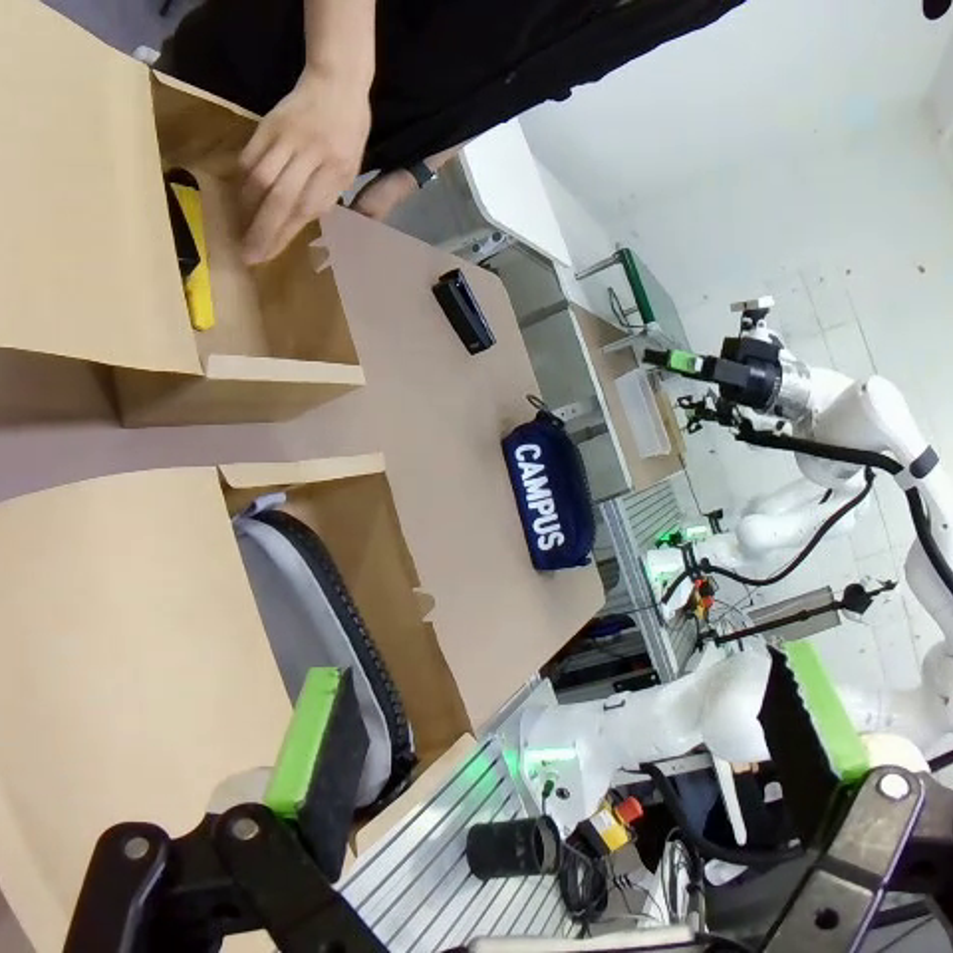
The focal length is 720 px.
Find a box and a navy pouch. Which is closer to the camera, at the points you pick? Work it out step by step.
Box: at (66, 130), depth ≈ 29.6 cm
Navy pouch: at (543, 457), depth ≈ 102.2 cm
Depths: 29.6 < 102.2
Answer: box
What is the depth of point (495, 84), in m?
0.727
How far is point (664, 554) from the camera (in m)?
2.101
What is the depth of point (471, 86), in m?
0.728
